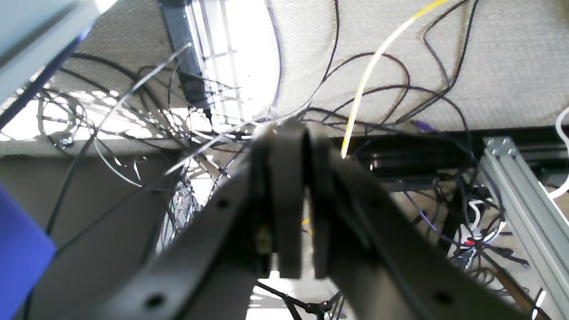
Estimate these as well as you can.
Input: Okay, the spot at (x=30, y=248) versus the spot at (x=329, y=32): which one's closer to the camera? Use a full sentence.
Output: Of the two, the spot at (x=30, y=248) and the spot at (x=329, y=32), the one nearest the camera is the spot at (x=30, y=248).
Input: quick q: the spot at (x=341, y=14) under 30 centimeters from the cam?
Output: No.
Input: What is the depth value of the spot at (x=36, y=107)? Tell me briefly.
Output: The camera depth at the spot at (x=36, y=107) is 77.3 centimeters.
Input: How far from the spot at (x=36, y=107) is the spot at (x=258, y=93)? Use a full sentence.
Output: Taking depth into account, the spot at (x=258, y=93) and the spot at (x=36, y=107) are 46.2 centimeters apart.
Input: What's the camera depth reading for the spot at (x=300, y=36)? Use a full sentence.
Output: The distance between the lens and the spot at (x=300, y=36) is 64.5 centimeters.
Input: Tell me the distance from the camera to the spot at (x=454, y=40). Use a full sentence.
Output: The range from the camera to the spot at (x=454, y=40) is 64.1 centimeters.
